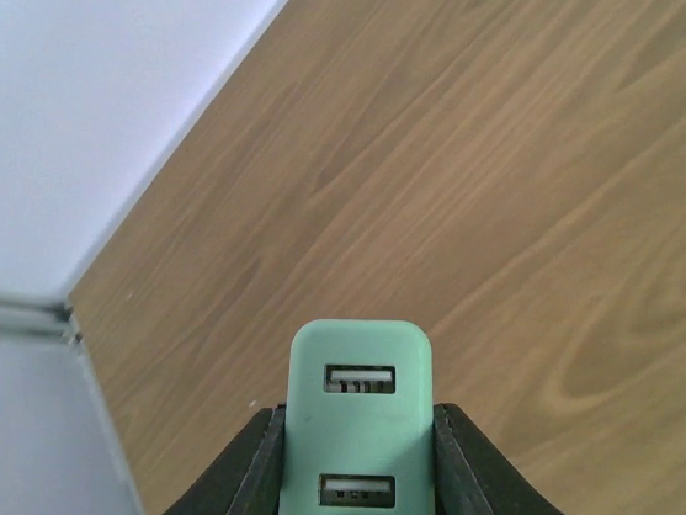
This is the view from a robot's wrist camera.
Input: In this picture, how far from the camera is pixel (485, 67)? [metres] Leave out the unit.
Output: 0.235
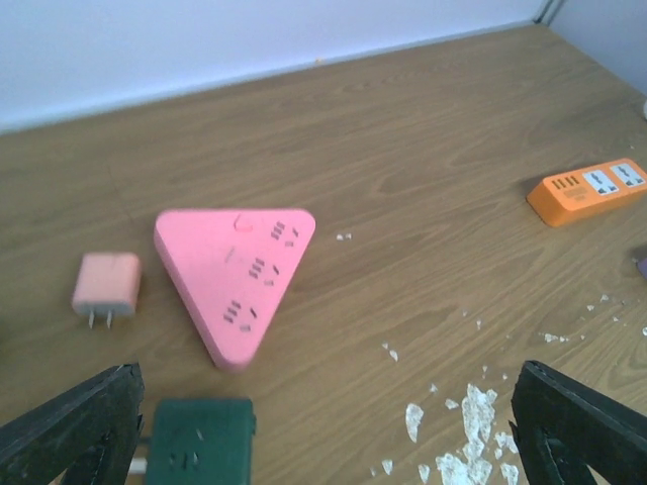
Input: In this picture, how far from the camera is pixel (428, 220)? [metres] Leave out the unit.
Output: 0.423
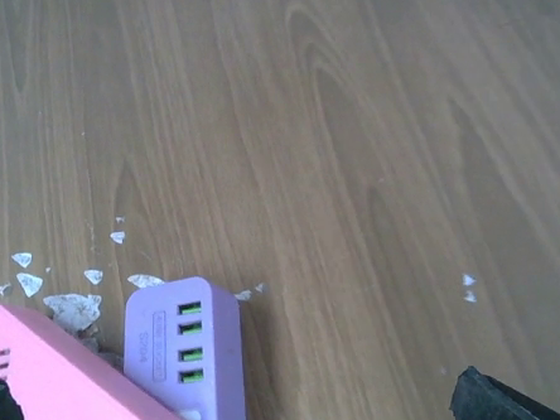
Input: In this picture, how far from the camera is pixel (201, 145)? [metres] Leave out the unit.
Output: 0.318
